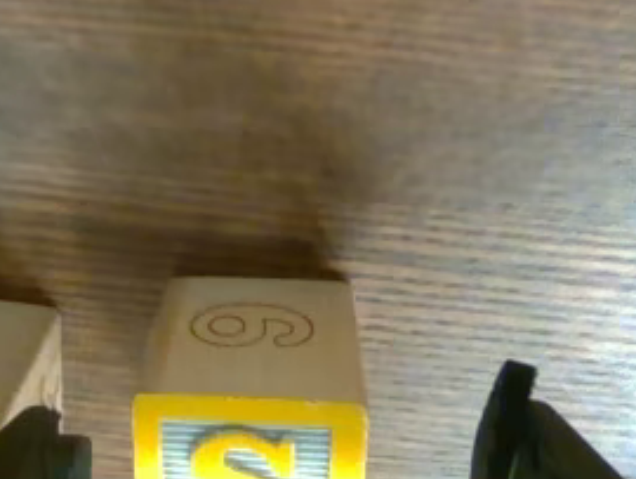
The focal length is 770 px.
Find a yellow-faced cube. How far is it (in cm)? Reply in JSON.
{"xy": [250, 407], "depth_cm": 10.1}
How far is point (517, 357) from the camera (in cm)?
13.2
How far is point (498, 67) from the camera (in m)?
0.114
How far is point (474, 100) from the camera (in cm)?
11.6
